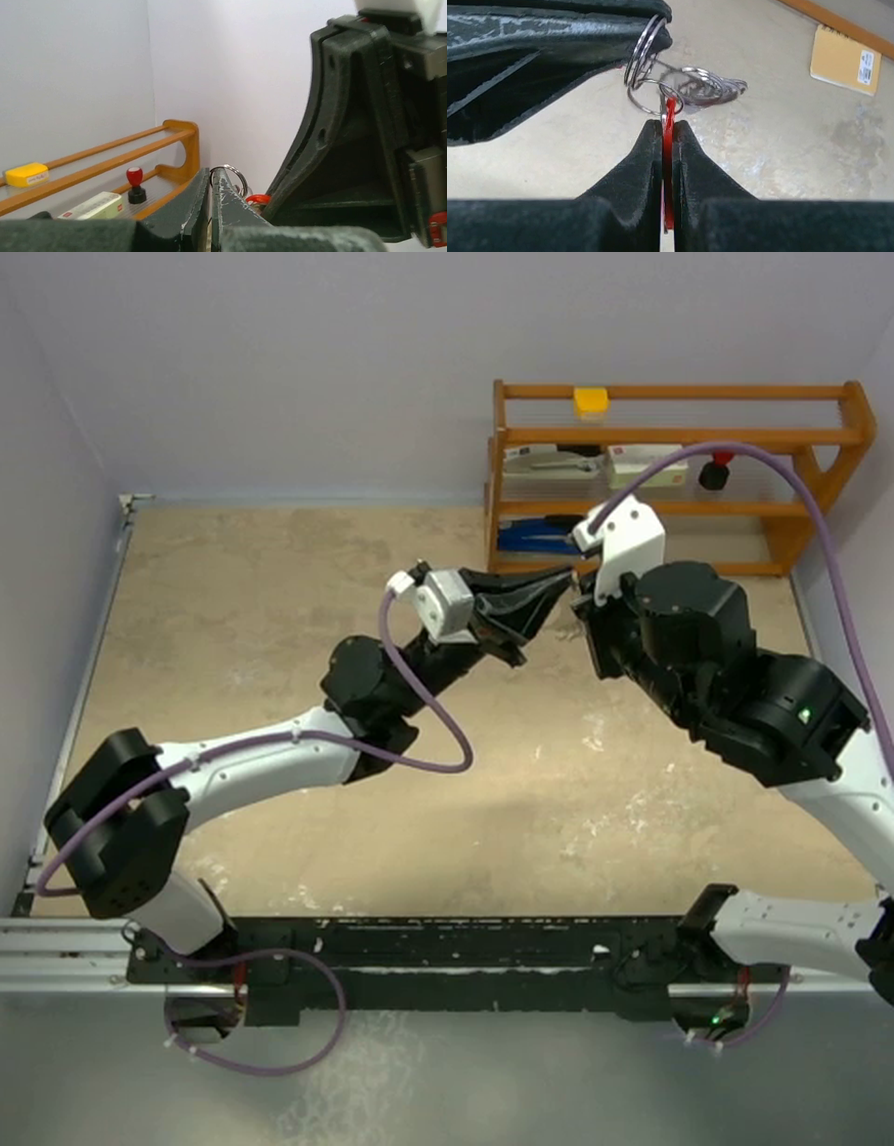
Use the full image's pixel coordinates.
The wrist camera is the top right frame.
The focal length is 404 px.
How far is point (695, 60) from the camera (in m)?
0.55
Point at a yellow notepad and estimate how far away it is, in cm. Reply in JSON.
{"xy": [845, 61], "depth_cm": 58.6}
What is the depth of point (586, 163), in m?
0.49
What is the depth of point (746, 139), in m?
0.54
